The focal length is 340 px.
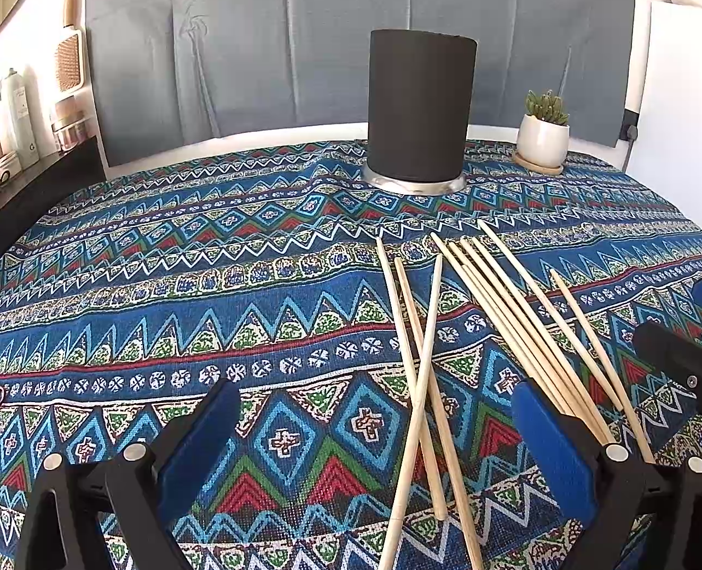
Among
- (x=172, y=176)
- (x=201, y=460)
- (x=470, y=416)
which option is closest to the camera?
(x=201, y=460)

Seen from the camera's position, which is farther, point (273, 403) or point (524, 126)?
point (524, 126)

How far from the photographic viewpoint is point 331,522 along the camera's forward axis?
10.4 centimetres

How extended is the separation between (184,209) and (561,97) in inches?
29.31

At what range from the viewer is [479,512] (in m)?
0.103

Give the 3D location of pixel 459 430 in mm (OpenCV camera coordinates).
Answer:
(47, 65, 134)

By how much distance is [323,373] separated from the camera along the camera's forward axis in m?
0.161

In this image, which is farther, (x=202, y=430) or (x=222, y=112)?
(x=222, y=112)

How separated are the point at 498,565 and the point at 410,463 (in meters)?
0.058

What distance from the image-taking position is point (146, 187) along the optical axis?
1.232 ft

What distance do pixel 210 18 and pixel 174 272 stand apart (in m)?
0.469

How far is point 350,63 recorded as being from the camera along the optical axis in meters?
0.483

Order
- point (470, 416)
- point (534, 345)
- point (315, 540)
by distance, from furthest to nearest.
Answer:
point (534, 345) → point (470, 416) → point (315, 540)

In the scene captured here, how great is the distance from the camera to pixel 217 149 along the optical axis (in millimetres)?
540

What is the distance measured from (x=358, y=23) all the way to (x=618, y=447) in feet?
2.006

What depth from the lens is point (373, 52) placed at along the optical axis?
10.69 inches

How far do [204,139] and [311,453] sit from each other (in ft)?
1.883

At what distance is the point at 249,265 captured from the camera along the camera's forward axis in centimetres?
23.0

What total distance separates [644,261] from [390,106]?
11.60 inches

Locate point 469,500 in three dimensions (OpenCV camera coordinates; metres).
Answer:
(0.045, 0.086, 0.107)

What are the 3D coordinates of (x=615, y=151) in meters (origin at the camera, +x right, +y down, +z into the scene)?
(0.687, -0.358, 0.632)

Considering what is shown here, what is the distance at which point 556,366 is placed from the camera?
0.500 ft

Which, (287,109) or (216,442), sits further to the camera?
(287,109)
